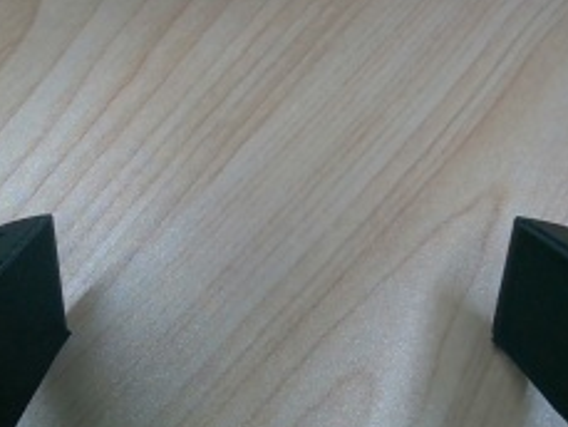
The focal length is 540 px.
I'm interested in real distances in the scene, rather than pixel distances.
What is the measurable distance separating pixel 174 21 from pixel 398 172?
6.7 centimetres

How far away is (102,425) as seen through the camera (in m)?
0.088

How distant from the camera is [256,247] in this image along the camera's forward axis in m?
0.107

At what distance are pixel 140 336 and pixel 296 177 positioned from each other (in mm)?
46

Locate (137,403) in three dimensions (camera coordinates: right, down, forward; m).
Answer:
(-0.026, 0.033, 0.090)

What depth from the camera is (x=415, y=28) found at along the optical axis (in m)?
0.139

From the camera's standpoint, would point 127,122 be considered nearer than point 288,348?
No

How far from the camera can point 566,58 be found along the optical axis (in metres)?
0.138

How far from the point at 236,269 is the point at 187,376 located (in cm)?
2.2

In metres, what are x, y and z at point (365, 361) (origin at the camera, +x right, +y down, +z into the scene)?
(0.015, 0.027, 0.097)

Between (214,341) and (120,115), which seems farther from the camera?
(120,115)

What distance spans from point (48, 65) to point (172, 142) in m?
0.038

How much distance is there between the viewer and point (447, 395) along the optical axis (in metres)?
0.096

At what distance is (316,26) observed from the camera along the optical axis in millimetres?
137

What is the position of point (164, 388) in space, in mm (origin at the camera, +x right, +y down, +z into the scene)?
(-21, 31, 92)

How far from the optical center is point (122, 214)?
0.354ft

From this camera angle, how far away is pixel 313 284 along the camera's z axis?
10.4 centimetres

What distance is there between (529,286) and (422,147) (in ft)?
0.147

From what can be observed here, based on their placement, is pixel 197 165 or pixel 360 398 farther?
pixel 197 165

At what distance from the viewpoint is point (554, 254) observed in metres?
0.080

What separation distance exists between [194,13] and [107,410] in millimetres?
97
